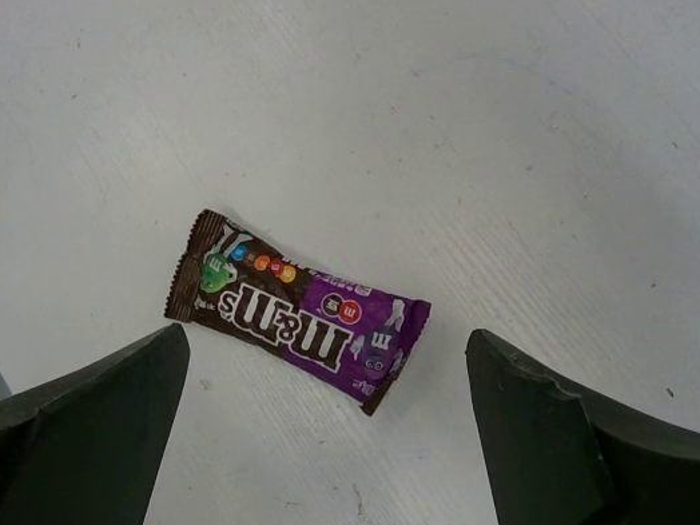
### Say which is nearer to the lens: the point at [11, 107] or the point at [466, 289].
It's the point at [466, 289].

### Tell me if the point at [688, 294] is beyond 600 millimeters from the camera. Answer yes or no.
no

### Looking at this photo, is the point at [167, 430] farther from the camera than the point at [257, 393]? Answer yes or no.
no

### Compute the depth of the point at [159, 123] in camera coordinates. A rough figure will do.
Depth: 304 millimeters.

